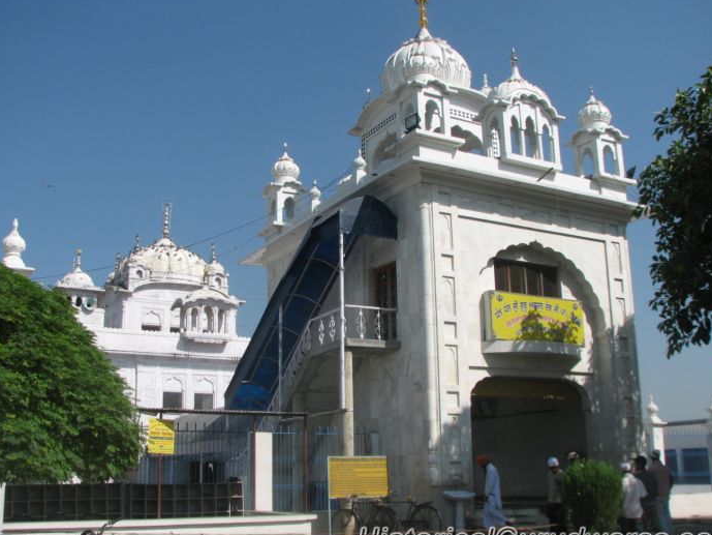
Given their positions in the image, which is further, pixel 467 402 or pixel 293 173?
pixel 293 173

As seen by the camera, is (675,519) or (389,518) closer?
(389,518)

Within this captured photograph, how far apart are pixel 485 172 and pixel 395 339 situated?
13.6ft

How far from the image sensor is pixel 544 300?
18.9 metres

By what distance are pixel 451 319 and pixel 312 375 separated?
143 inches

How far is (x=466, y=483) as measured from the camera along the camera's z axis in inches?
674

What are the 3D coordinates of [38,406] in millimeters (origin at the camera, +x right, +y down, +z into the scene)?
(-5146, 2246, 13841)

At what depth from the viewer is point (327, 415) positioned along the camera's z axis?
19.5 m

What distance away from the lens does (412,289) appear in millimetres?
17987

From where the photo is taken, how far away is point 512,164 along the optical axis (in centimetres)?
1956

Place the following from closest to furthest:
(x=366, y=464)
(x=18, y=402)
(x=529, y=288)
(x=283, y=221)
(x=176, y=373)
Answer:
(x=18, y=402)
(x=366, y=464)
(x=529, y=288)
(x=283, y=221)
(x=176, y=373)

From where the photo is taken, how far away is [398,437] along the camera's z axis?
17826 millimetres

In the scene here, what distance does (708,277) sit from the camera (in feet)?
46.9

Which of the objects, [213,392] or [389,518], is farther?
[213,392]

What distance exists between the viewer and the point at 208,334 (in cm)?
4238

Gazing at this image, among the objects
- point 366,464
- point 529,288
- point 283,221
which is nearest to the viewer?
point 366,464

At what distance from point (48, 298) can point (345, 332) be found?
21.2ft

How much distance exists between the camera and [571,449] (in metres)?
21.1

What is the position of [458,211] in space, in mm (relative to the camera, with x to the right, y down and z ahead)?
(2228, -1216, 18575)

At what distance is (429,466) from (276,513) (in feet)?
12.5

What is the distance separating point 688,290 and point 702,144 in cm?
248

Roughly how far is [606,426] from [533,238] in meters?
4.72

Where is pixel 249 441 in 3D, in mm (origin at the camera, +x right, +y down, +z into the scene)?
(-1955, 3187, 15675)
